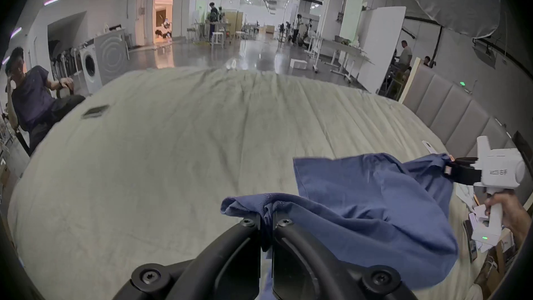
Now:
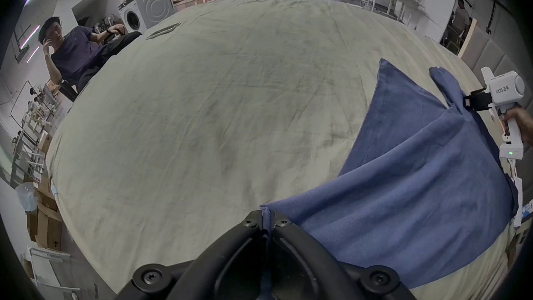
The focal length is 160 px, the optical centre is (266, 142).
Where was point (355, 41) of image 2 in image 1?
[255, 150]
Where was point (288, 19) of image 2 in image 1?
[195, 119]
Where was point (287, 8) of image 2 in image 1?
[204, 96]
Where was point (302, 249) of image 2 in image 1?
on the gripper
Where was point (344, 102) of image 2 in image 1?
hidden
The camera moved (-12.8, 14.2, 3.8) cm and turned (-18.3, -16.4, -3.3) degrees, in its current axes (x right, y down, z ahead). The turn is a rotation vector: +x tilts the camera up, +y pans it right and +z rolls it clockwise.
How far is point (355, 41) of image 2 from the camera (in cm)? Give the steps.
Same point in image 1: (255, 150)
Lens distortion: too large to triangulate
Estimated depth ≈ 28.1 cm
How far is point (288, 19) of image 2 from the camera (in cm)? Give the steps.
Same point in image 1: (195, 119)
Lens distortion: too large to triangulate
Estimated depth ≈ 35.2 cm
